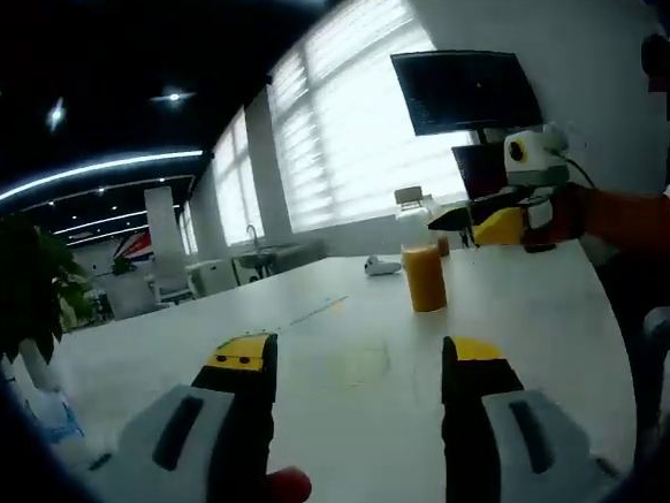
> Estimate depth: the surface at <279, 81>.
218.4cm
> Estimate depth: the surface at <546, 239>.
17.8cm
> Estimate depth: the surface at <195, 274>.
268.6cm
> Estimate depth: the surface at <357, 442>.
17.6cm
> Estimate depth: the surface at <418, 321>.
40.1cm
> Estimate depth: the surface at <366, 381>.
27.3cm
